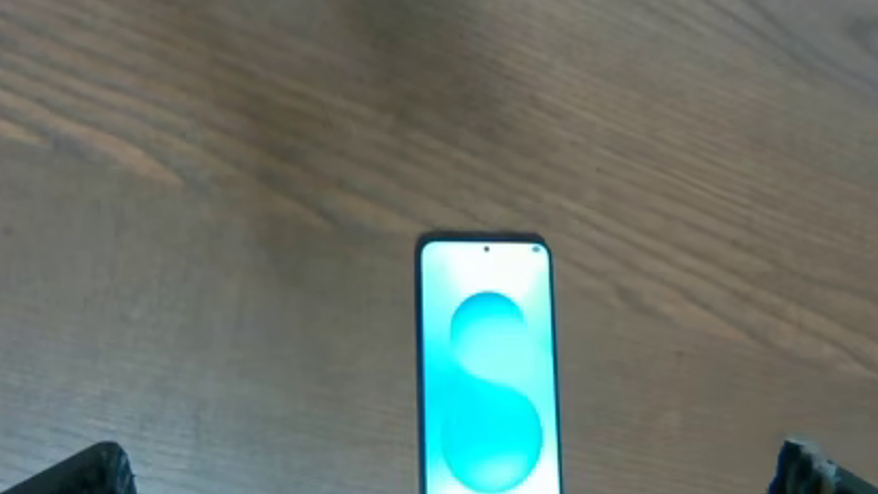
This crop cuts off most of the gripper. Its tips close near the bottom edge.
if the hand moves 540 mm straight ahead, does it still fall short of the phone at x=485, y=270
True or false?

False

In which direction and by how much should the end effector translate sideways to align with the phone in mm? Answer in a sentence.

It comes to 11 mm to the right.

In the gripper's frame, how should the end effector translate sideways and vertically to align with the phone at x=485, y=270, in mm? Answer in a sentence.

Move the gripper 11 mm to the right and 101 mm down.

